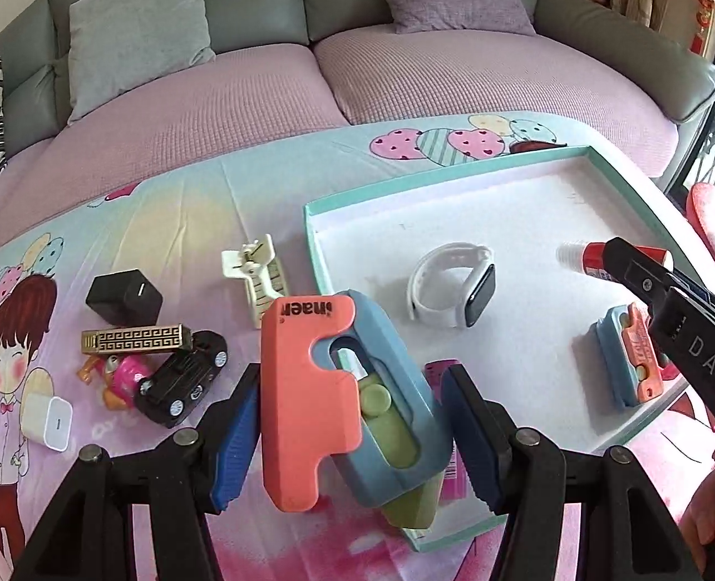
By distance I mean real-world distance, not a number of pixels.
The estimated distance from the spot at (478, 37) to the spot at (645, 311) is 0.70 meters.
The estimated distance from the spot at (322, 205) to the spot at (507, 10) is 0.83 meters.
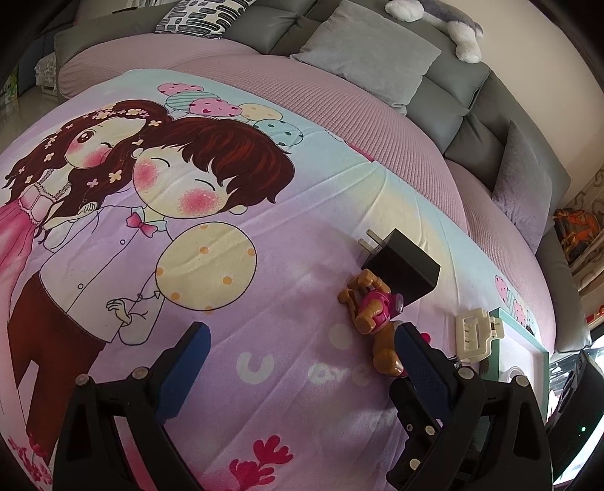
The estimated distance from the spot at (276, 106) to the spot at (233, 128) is 0.12 meters.
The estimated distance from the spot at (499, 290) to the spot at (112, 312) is 0.48 meters.
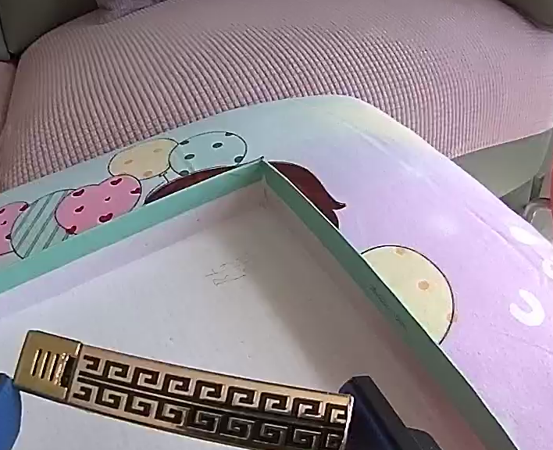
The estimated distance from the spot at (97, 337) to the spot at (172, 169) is 0.14 meters.
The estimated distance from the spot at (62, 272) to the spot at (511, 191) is 0.70 meters.
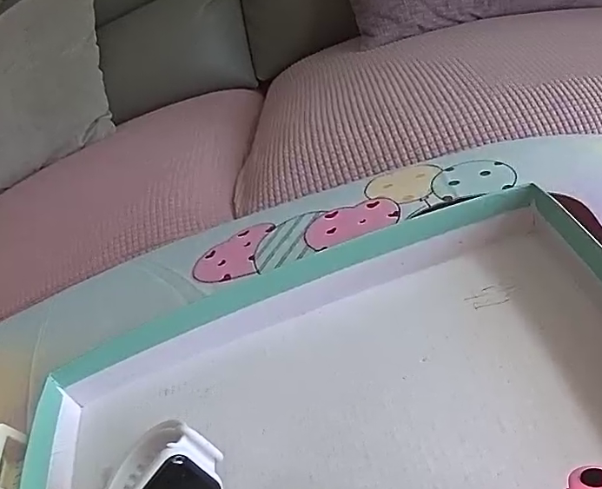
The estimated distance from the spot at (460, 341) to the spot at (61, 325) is 0.31 meters.
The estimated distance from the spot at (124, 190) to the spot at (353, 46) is 0.43 meters.
